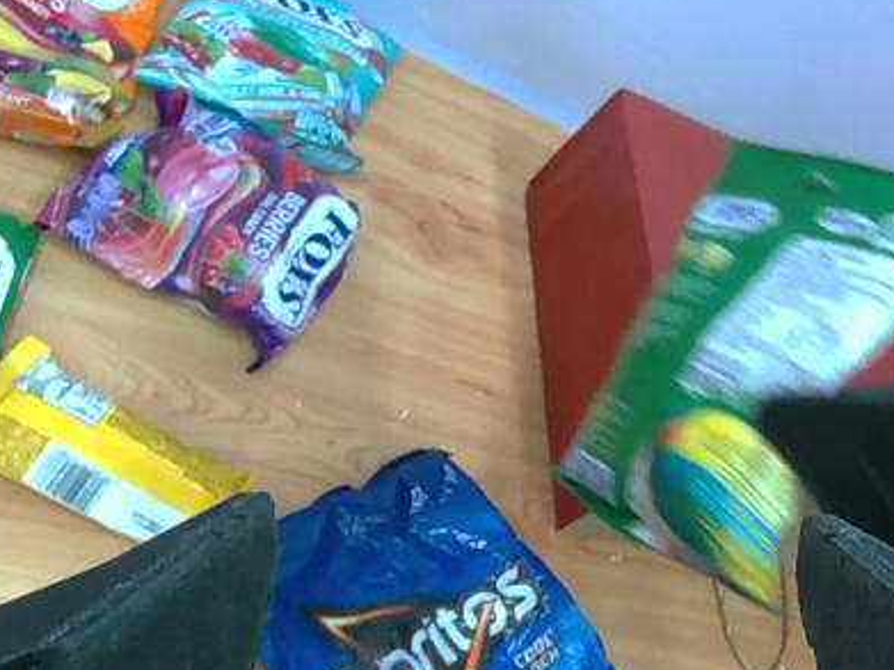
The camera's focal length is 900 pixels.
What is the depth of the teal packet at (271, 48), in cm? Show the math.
Physical size ≈ 12.2 cm
Endpoints: (184, 5), (372, 98)
Size in pixels = √((372 − 184)² + (98 − 5)²) = 210 px
Depth = focal length × physical size ÷ size in pixels = 900 × 12.2 ÷ 210 = 52.3 cm
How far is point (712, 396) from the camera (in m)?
0.306
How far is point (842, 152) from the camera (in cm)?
75.2
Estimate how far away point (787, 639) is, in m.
0.632
